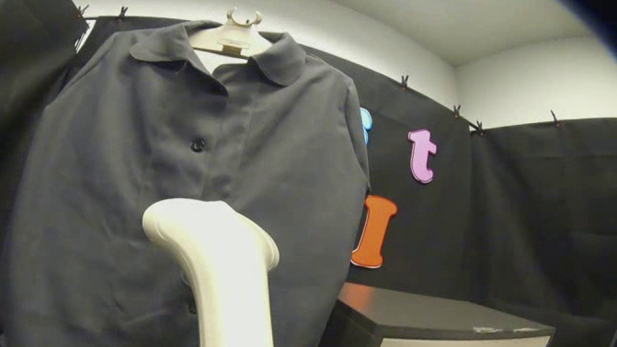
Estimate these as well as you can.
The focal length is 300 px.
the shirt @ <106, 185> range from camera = 0.275 m
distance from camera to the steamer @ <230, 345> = 0.097 m
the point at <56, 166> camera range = 0.249 m
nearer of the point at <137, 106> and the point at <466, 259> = The point at <137, 106>
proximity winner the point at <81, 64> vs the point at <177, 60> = The point at <177, 60>
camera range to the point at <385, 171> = 1.248 m
